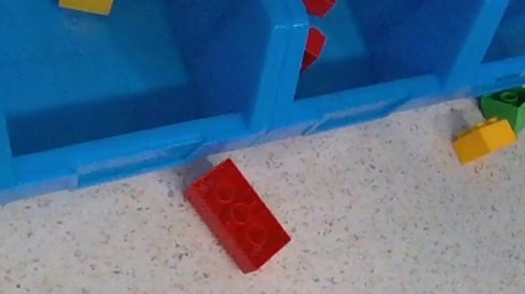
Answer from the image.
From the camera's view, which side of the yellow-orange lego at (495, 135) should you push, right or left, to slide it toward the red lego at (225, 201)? right
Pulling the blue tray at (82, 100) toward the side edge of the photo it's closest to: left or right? left
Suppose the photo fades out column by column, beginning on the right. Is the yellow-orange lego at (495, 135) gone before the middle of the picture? yes
